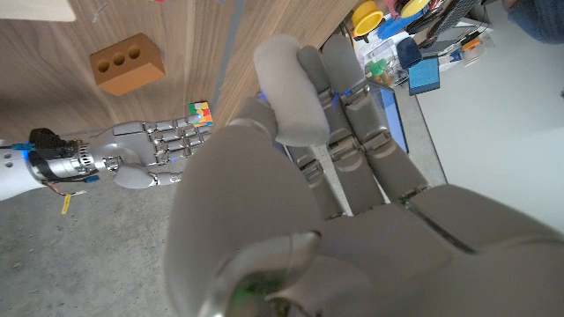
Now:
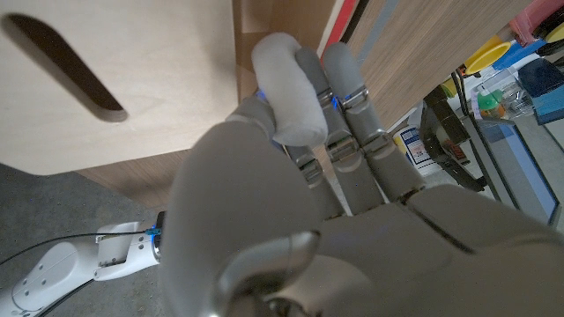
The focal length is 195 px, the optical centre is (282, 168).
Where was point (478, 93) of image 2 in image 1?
[371, 60]
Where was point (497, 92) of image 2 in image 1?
[382, 61]
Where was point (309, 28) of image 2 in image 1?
out of view
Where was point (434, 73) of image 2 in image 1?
[322, 23]
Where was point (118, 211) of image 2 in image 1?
out of view
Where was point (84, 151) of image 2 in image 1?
out of view
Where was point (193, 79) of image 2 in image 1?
out of view
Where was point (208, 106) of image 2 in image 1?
out of view
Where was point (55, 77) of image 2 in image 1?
out of view
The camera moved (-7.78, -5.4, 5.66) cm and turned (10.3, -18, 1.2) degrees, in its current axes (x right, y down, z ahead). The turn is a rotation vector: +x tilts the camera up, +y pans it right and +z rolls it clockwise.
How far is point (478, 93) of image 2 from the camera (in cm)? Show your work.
Same point in image 1: (371, 60)
Lens distortion: small, but non-square pixels can throw off triangulation
Depth by eye ~ 72.2 cm
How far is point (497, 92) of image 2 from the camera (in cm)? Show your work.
Same point in image 1: (382, 61)
Lens distortion: small, but non-square pixels can throw off triangulation
Depth by eye ~ 72.5 cm
